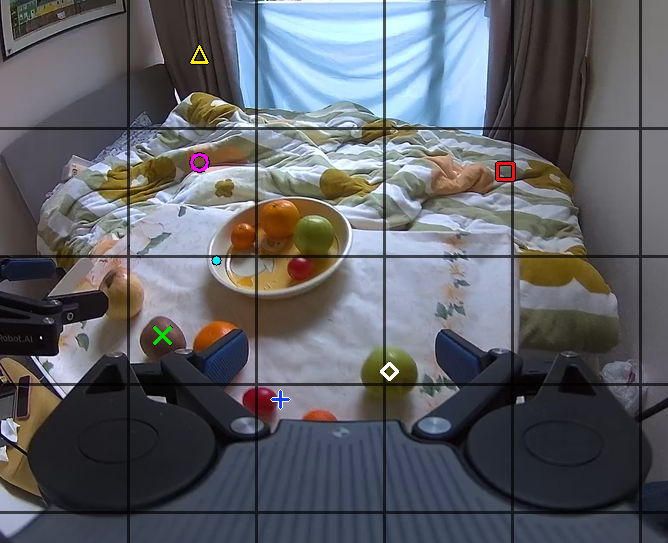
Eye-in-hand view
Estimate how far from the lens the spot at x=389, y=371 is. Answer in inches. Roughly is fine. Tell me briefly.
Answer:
Somewhere near 10 in.
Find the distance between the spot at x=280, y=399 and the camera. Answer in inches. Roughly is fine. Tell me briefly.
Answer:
Its depth is about 11 in.
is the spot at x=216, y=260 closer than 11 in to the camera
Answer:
Nope.
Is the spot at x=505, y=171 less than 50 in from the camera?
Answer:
Yep.
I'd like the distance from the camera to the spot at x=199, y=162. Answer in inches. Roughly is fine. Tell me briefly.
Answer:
That's 39 in.
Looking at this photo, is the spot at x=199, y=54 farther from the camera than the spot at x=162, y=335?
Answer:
Yep.
